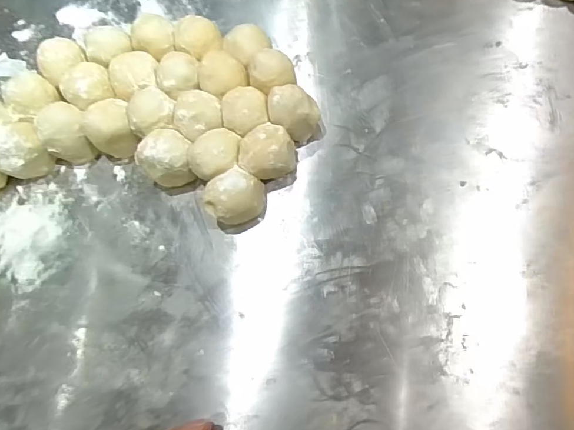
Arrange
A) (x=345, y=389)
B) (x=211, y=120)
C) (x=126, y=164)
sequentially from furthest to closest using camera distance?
(x=126, y=164), (x=211, y=120), (x=345, y=389)

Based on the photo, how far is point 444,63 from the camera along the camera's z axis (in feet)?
1.398

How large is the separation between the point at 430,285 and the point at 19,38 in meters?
0.465

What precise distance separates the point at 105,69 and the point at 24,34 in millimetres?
132

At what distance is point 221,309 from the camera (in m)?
0.375

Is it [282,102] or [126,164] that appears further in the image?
[126,164]

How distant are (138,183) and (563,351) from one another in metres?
0.400

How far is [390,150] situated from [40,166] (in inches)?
12.16

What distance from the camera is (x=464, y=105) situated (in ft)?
1.350

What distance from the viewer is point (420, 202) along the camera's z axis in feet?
1.260

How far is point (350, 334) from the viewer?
1.165 ft

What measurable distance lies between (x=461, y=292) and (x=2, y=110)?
16.74 inches

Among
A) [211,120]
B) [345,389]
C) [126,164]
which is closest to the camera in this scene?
[345,389]

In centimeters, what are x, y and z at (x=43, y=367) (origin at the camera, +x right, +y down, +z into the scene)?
(-19.4, 12.4, 38.0)

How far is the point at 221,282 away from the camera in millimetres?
381

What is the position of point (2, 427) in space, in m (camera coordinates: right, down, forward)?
(-0.219, 0.166, 0.370)

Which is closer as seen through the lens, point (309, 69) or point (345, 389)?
point (345, 389)

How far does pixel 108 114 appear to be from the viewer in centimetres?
39.3

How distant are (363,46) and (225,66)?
0.149 metres

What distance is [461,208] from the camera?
1.250 ft

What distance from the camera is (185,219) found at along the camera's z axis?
0.403 meters

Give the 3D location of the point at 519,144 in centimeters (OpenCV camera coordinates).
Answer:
(22.3, -6.8, 39.3)

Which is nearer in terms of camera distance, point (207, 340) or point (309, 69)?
point (207, 340)
